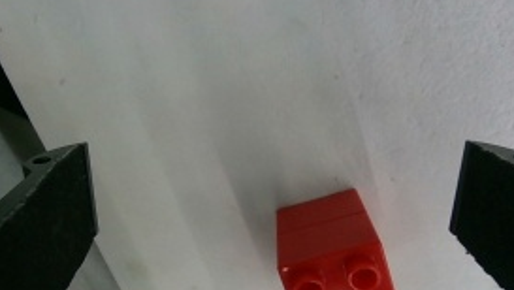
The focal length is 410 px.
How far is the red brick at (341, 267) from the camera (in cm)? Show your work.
Real size ≈ 3.1 cm
Edge pixels: (283, 284), (385, 255)
Apparent size = √((385 - 283)² + (284 - 255)²) = 106 px
Depth = focal length · real size / apparent size = 410 · 3.1 / 106 = 12.0 cm
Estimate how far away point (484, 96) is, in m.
0.14
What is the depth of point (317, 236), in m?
0.13
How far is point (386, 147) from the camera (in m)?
0.15
